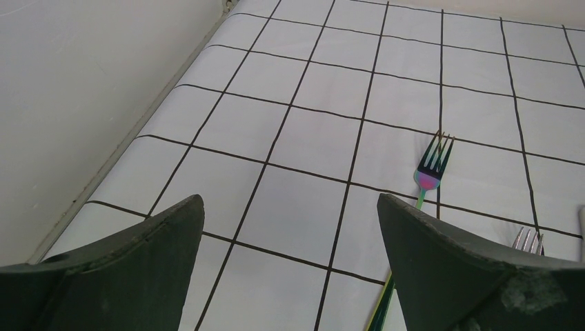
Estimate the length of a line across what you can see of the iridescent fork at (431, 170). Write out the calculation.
True size: about 2.3 cm
Opposite edges: (418, 166), (442, 174)
Size in pixels = sqrt((442 - 418)^2 + (174 - 166)^2) = 25 px
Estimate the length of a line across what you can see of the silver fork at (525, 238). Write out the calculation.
True size: about 2.2 cm
Opposite edges: (516, 236), (542, 243)
Size in pixels = sqrt((542 - 516)^2 + (243 - 236)^2) = 27 px
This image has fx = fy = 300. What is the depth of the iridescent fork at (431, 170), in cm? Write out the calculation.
Depth = focal length * true size / size in pixels = 300 * 2.3 / 25 = 27.6 cm
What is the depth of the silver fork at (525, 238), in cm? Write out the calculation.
Depth = focal length * true size / size in pixels = 300 * 2.2 / 27 = 24.4 cm
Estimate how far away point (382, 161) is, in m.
0.291
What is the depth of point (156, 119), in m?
0.327
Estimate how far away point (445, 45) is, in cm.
39.6
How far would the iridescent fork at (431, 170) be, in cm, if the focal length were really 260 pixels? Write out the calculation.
Depth = focal length * true size / size in pixels = 260 * 2.3 / 25 = 23.9 cm
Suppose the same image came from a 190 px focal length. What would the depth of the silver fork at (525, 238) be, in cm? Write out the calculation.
Depth = focal length * true size / size in pixels = 190 * 2.2 / 27 = 15.5 cm
